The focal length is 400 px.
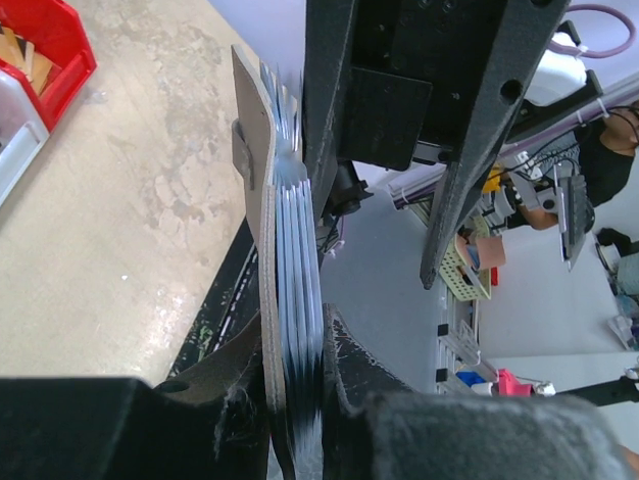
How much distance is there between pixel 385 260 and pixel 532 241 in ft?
9.501

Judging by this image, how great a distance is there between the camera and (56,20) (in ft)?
1.394

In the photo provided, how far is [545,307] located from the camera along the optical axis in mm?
2830

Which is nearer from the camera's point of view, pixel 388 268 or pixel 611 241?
pixel 388 268

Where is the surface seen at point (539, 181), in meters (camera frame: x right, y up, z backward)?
(0.487, 0.130, -0.868)

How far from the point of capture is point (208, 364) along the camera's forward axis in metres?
0.087

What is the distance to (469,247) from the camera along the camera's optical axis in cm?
101.5

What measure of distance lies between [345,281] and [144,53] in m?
0.483

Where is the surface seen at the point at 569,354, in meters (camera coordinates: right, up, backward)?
(1.593, -0.733, -2.478)

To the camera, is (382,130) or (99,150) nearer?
(382,130)

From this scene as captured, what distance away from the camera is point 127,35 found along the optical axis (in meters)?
0.560

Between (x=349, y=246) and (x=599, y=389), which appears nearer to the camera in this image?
(x=349, y=246)

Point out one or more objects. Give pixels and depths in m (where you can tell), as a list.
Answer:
- flat slate-grey hinged card holder (284, 262)
- red plastic bin (44, 43): 0.445 m

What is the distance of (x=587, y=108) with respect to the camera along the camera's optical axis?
722 millimetres

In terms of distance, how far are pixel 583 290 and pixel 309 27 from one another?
10.453ft

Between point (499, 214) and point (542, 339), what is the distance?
1681mm

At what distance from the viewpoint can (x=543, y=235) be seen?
3206 mm

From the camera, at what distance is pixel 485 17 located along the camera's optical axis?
14.8 cm
